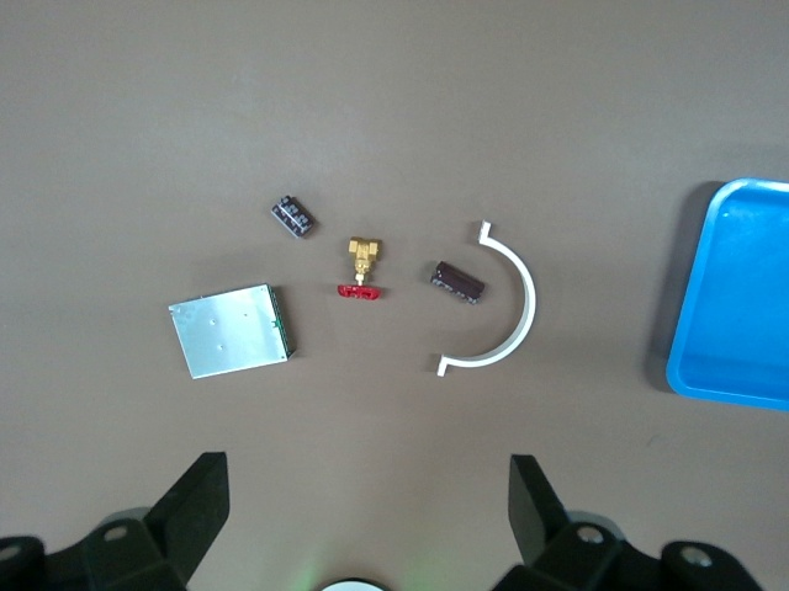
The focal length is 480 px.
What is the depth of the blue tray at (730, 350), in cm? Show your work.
Physical span ≈ 26.0 cm
Edge pixels: (727, 184), (727, 402)
Span in pixels = 402 − 184 = 218 px
Depth = focal length × physical span ÷ span in pixels = 480 × 26.0 ÷ 218 = 57.2 cm
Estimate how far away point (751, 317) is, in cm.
58.4
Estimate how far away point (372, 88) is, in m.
0.556
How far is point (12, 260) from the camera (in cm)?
62.5
